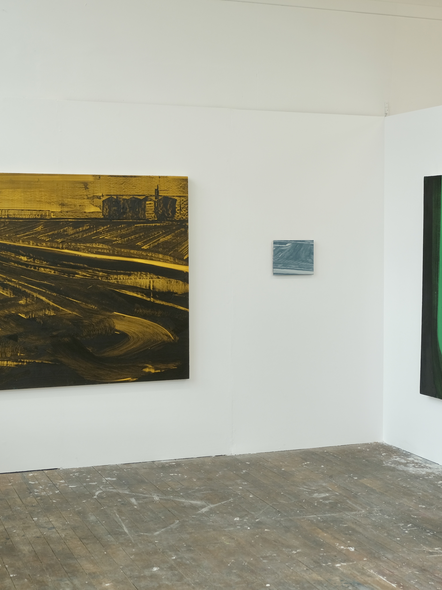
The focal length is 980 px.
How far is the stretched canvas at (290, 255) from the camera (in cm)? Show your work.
Edge pixels: (272, 257), (313, 257)
Real size ≈ 29.6 cm
Size in pixels = 313 - 272 = 41 px
Distance = focal length × real size / size in pixels = 980 × 29.6 / 41 = 707.5 cm
